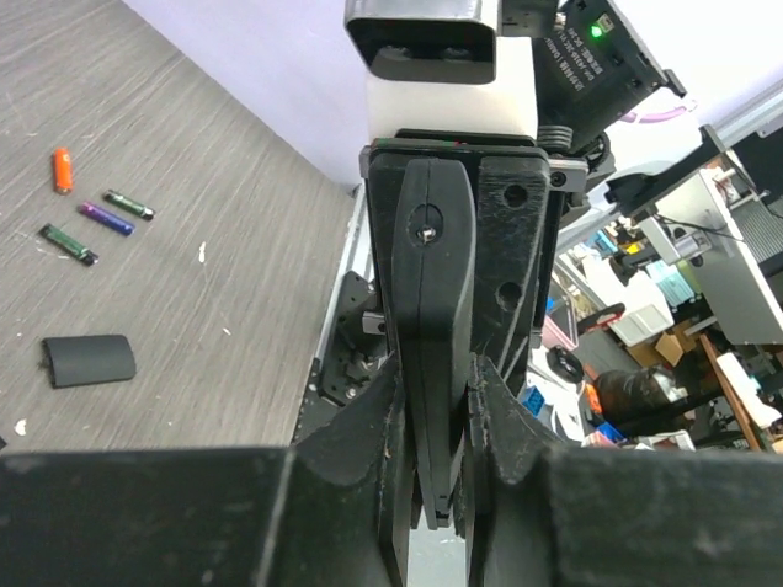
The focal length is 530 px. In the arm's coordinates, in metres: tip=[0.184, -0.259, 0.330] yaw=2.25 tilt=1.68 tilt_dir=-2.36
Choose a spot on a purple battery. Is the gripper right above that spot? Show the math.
Purple battery: at (94, 212)
Spot straight below the gripper: below the picture
Error right in the picture ≈ -0.113 m
Error up in the picture ≈ 0.289 m
Picture right, in the arm's axes = (cos(yaw), sin(yaw)) = (cos(2.25), sin(2.25)) = (-0.628, 0.778)
Picture up, in the arm's axes = (-sin(yaw), cos(yaw)) = (-0.778, -0.628)
Move = error right × picture right + error up × picture up = -0.113 × (-0.628, 0.778) + 0.289 × (-0.778, -0.628) = (-0.154, -0.269) m
New position = tip + move = (0.184, -0.259) + (-0.154, -0.269) = (0.030, -0.528) m
Distance to move = √((-0.154)² + (-0.269)²) = 0.310 m
Lined up (within 0.02 m)? 0.310 ≥ 0.02, so no
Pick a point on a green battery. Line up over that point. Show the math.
Green battery: at (51, 233)
Spot straight below the gripper: below the picture
Error right in the picture ≈ -0.126 m
Error up in the picture ≈ 0.245 m
Picture right, in the arm's axes = (cos(yaw), sin(yaw)) = (cos(2.25), sin(2.25)) = (-0.628, 0.778)
Picture up, in the arm's axes = (-sin(yaw), cos(yaw)) = (-0.778, -0.628)
Move = error right × picture right + error up × picture up = -0.126 × (-0.628, 0.778) + 0.245 × (-0.778, -0.628) = (-0.111, -0.252) m
New position = tip + move = (0.184, -0.259) + (-0.111, -0.252) = (0.073, -0.511) m
Distance to move = √((-0.111)² + (-0.252)²) = 0.275 m
Lined up before the move (within 0.02 m)? 0.275 ≥ 0.02, so no
